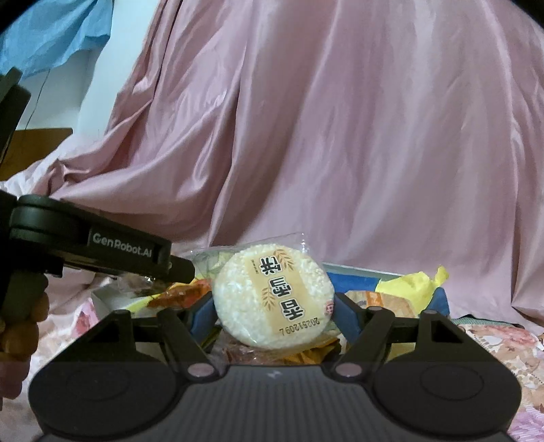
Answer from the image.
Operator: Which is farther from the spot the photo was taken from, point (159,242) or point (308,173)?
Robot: Point (308,173).
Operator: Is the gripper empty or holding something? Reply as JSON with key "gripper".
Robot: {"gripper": "holding something"}
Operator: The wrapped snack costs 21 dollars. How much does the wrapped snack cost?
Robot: 21 dollars
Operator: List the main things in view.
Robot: Wrapped round cracker, black gripper, bin of snack packets, pink curtain
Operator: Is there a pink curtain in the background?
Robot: Yes, there is.
